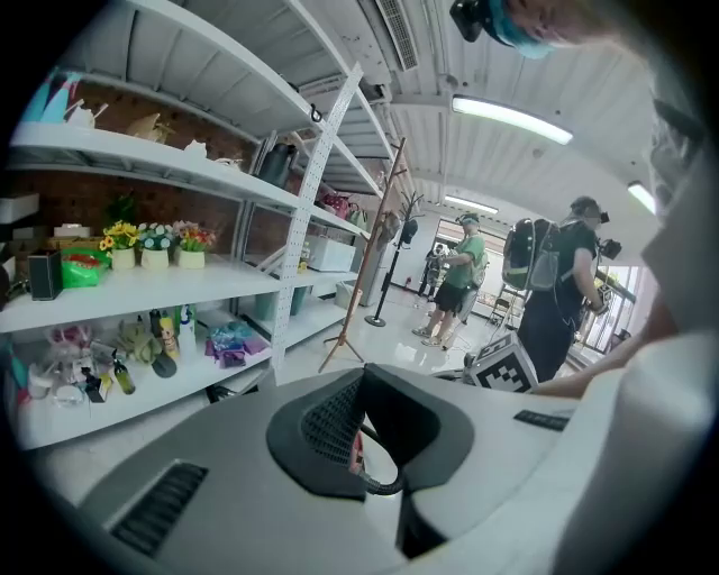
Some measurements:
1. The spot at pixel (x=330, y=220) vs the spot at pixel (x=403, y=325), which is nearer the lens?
spot at pixel (x=330, y=220)
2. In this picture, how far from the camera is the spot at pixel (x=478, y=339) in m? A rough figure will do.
2.6
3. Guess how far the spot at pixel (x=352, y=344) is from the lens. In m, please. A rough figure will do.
1.6
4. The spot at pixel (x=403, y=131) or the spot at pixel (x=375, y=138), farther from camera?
spot at pixel (x=403, y=131)
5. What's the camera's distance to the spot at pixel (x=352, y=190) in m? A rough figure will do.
1.6
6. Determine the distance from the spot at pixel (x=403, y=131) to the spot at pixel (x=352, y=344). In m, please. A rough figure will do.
3.1
